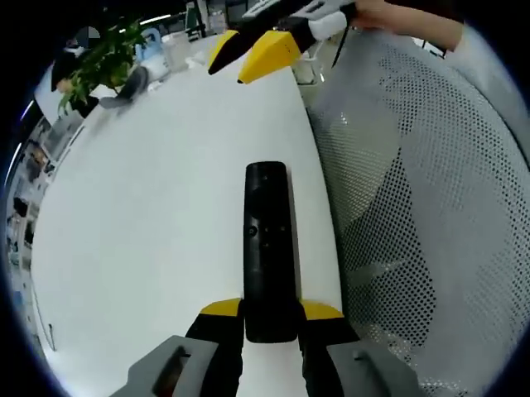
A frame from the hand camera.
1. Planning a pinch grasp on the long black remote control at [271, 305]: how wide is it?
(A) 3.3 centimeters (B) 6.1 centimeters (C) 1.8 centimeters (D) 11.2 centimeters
(A)
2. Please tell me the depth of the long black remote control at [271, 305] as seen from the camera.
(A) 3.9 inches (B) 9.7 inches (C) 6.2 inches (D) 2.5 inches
(A)
